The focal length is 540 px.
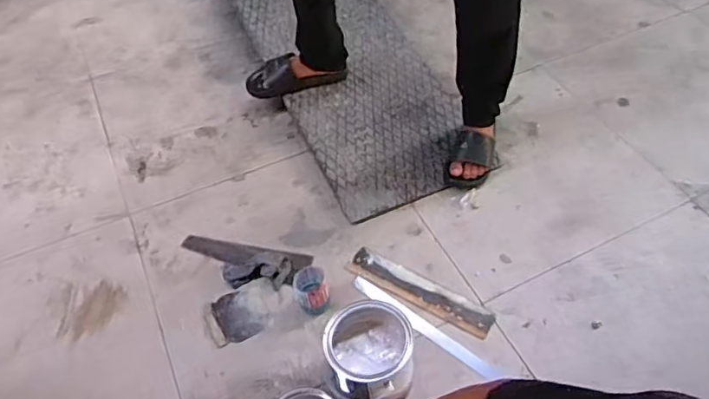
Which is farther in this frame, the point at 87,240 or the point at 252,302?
the point at 87,240

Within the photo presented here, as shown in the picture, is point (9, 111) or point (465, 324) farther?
point (9, 111)

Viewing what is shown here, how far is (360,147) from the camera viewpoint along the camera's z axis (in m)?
1.34

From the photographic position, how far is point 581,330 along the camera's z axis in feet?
3.28

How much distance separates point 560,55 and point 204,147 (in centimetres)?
99.3

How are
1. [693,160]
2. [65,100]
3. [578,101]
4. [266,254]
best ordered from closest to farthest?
[266,254], [693,160], [578,101], [65,100]

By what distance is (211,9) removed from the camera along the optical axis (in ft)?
5.76

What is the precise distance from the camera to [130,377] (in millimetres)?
1008

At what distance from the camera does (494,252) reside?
3.762 ft

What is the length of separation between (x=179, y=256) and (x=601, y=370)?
34.93 inches

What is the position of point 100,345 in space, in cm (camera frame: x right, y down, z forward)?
(-47.9, 27.8, 106.3)

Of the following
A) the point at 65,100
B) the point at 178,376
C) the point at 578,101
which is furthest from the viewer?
the point at 65,100

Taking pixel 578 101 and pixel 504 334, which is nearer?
pixel 504 334

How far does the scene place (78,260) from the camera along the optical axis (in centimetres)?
120.5

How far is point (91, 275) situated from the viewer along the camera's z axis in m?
1.18

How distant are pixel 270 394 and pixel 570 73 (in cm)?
111.8

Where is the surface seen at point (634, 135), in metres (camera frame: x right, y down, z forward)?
(0.736, -0.168, 1.377)

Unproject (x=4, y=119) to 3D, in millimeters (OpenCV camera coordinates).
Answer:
(-911, -207, 1526)

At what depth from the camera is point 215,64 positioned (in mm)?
1614

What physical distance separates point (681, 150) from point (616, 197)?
10.44 inches

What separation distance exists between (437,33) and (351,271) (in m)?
0.81

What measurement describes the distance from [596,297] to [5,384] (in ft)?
3.68

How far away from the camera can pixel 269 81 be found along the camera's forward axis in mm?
1435
